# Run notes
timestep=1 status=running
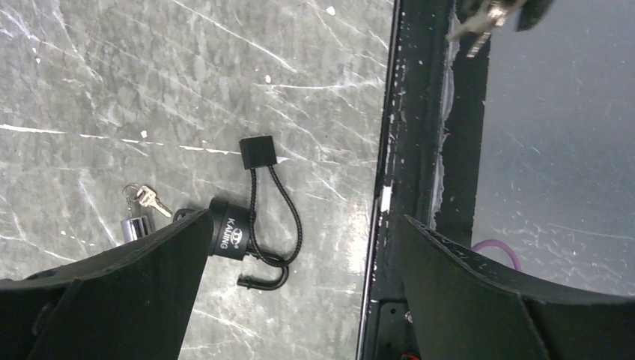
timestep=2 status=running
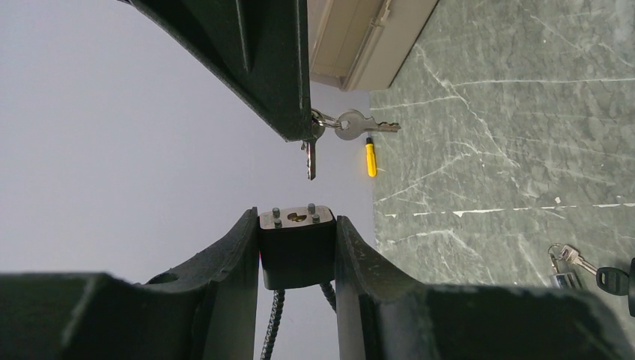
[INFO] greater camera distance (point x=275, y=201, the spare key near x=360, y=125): point x=275, y=201
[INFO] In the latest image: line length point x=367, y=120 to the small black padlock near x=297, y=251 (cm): 6.8
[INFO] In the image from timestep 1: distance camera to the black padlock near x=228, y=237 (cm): 32.5
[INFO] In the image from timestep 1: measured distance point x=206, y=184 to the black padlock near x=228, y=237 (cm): 6.4
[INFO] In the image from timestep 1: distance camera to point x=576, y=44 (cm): 40.9
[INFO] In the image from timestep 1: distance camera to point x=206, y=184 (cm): 34.6
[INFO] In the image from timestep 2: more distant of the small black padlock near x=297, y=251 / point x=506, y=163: point x=506, y=163
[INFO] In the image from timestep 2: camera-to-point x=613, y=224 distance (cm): 33.5
